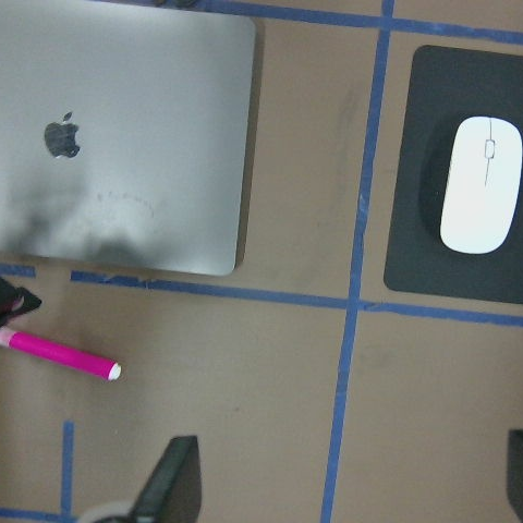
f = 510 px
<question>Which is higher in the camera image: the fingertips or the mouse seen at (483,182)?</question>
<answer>The mouse seen at (483,182) is higher in the camera image.</answer>
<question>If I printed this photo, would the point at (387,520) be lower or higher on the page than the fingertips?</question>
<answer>In the photo, the point at (387,520) appears lower than the fingertips.</answer>
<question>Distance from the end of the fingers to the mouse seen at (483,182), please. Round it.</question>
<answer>The mouse seen at (483,182) is 12 inches away.</answer>
